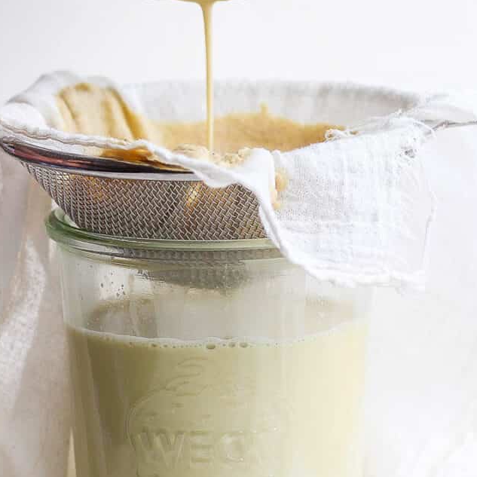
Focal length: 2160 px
Camera distance of the glass jar near <214, 458>?
The glass jar near <214, 458> sits about 71.0cm away.

What's the as-the-crow-flies distance from the glass jar near <214, 458> to the metal mesh screen near <151, 206>?
Looks like 9.0cm.

